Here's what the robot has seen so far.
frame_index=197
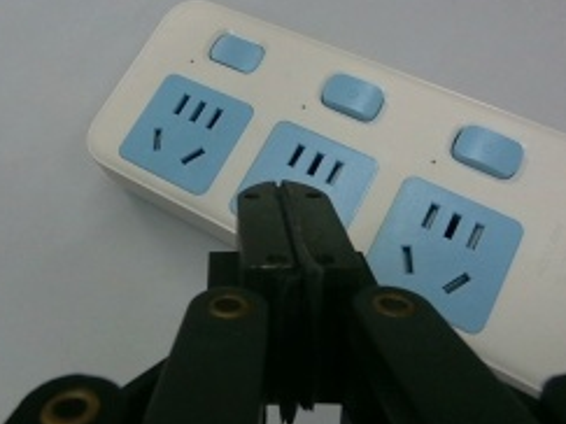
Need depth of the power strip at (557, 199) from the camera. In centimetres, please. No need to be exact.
15cm.
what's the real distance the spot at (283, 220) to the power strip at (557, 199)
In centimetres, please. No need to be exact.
9cm.
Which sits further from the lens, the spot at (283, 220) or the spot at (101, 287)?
The spot at (101, 287).
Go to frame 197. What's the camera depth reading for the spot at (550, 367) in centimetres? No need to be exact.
13cm.
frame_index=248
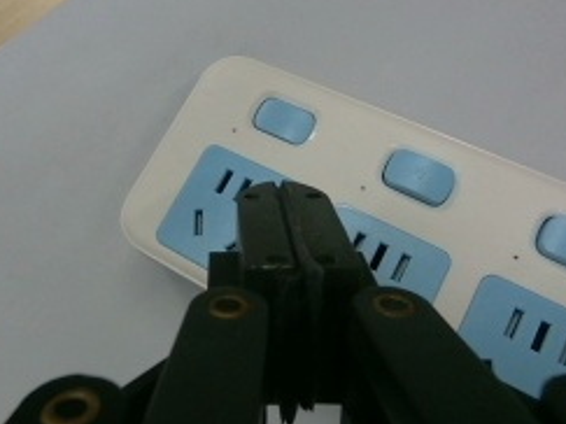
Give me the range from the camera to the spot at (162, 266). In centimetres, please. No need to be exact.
18cm.
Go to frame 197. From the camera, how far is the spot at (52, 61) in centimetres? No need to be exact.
21cm.
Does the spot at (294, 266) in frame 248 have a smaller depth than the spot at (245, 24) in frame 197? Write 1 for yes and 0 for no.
1
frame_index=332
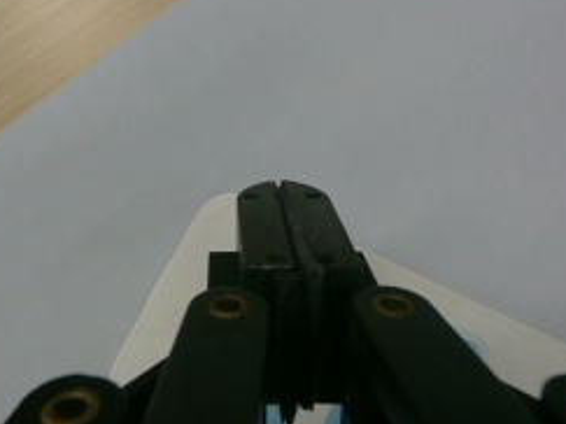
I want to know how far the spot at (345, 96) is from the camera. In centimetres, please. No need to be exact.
19cm.
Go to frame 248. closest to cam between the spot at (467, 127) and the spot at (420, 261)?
The spot at (420, 261).
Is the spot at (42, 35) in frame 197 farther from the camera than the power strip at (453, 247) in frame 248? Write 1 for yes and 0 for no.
1
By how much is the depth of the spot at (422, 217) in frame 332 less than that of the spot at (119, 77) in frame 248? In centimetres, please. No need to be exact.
3cm.
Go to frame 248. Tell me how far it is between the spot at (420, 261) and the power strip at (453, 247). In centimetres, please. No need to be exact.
1cm.
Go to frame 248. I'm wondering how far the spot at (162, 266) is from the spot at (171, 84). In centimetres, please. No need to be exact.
7cm.
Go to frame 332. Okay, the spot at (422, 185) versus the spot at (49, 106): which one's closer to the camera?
The spot at (422, 185).
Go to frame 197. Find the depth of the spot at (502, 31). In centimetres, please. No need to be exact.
20cm.
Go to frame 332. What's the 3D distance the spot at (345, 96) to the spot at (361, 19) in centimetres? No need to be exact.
3cm.
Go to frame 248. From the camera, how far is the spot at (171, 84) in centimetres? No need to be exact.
20cm.
